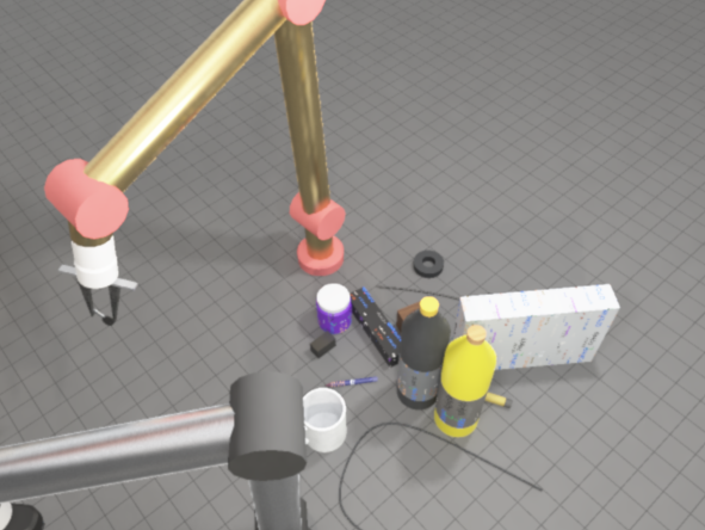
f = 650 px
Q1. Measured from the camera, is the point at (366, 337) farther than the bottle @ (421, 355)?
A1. Yes.

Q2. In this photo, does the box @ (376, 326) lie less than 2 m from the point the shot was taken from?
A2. Yes.

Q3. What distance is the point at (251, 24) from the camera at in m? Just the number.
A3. 0.99

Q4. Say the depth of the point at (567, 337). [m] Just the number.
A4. 1.31

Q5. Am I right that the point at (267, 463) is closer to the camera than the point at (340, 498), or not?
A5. Yes.

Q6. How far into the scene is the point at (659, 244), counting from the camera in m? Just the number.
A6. 1.60

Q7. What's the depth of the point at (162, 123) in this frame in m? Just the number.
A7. 0.96

